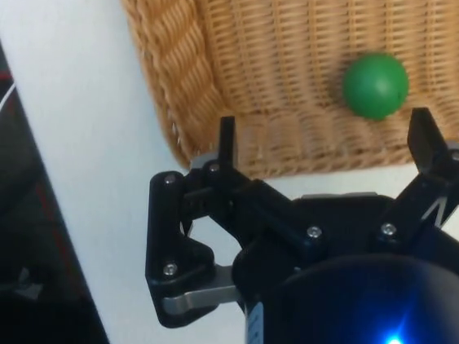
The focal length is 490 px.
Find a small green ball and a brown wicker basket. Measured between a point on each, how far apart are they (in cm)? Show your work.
Small green ball: pixel (374, 86), depth ≈ 33.4 cm
Brown wicker basket: pixel (170, 59), depth ≈ 32.3 cm
Gap in the image plane ≈ 13.5 cm
Depth gap = 33.4 - 32.3 = 1.1 cm
Total distance = sqrt(gap in the image plane^2 + depth gap^2) = sqrt(13.5^2 + 1.1^2) = 13.5 cm
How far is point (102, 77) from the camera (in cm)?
38.8
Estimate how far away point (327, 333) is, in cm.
10.6
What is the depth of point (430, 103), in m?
0.357
